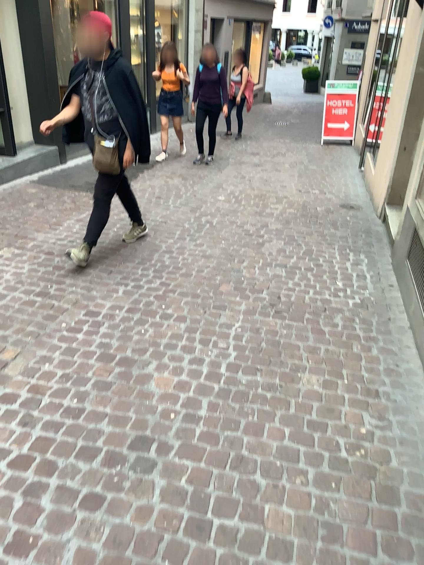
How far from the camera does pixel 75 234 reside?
13.6 feet

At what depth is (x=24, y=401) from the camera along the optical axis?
85.6 inches

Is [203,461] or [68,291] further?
[68,291]

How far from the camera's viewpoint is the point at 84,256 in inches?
141

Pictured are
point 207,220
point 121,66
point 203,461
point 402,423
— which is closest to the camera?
point 203,461

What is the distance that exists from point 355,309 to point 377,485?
1.50m

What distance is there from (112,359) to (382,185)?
3.62 m

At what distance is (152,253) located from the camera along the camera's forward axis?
12.7 ft

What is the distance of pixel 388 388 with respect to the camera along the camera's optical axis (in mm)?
2344

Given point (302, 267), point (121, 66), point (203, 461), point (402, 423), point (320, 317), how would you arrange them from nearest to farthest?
point (203, 461), point (402, 423), point (320, 317), point (121, 66), point (302, 267)

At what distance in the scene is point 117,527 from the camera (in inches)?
62.9

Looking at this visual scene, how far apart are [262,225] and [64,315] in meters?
2.36

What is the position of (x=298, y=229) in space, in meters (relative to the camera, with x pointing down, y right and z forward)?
(-0.45, 0.84, 4.55)

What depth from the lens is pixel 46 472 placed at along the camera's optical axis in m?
1.80

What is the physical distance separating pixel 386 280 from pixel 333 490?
214cm

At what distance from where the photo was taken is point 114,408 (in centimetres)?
215

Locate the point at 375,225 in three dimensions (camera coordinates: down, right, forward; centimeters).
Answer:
(-52, 165, 473)

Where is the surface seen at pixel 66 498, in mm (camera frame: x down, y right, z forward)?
(804, -523, 1699)

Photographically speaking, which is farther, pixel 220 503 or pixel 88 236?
pixel 88 236

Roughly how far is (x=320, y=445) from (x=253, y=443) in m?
0.28

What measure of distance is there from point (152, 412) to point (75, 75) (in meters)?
2.61

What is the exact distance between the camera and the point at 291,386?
2342 mm

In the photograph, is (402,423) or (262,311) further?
(262,311)
